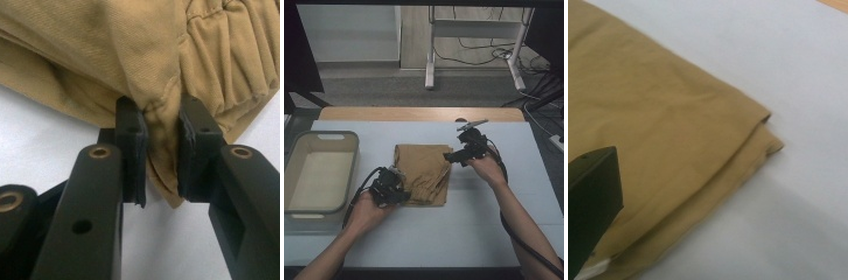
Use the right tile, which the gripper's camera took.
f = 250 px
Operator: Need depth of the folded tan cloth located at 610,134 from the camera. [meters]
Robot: The z-distance from the camera to the folded tan cloth located at 610,134 is 0.155 m.
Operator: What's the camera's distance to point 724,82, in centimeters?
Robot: Looking through the camera, point 724,82 is about 16.5 cm away.
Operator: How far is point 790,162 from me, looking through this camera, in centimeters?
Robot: In camera coordinates, point 790,162 has a depth of 14.9 cm.
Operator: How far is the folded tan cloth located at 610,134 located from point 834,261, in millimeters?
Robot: distance from the folded tan cloth located at 610,134 to point 834,261 is roughly 142 mm
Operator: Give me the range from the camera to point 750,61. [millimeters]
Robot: From where the picture was taken, point 750,61 is about 186 mm away.
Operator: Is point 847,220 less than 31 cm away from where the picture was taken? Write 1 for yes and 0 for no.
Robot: 1
